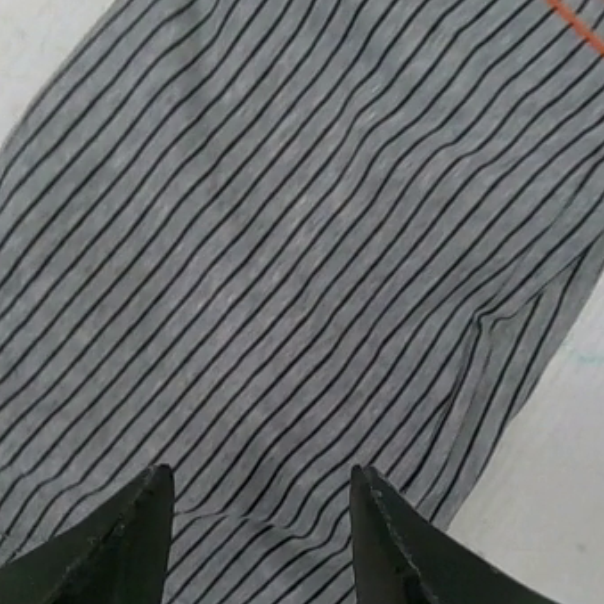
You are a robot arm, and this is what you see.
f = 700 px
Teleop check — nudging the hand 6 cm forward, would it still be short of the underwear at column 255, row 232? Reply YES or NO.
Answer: YES
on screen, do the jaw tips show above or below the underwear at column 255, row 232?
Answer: below
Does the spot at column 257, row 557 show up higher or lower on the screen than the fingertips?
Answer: lower
